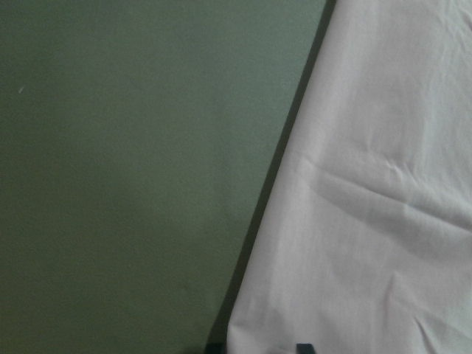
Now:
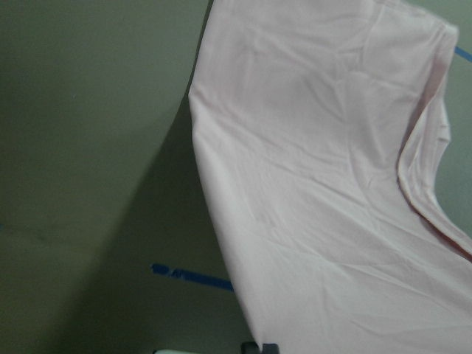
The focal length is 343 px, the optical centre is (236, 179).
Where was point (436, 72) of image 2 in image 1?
out of view
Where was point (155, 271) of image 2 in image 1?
out of view
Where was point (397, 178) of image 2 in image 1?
out of view
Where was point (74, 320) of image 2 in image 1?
out of view
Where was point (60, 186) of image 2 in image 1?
out of view
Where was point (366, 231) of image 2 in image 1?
out of view
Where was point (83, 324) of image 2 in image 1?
out of view
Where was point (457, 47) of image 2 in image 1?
out of view
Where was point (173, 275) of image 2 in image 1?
out of view
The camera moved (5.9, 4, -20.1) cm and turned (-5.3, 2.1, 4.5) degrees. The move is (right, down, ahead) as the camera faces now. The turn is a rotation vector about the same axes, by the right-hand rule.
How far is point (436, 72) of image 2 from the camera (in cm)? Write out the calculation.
Match in image 1: out of view, so can't triangulate
Estimated depth ≈ 47.1 cm
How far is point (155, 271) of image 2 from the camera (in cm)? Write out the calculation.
Match in image 1: out of view, so can't triangulate
Estimated depth ≈ 36.3 cm
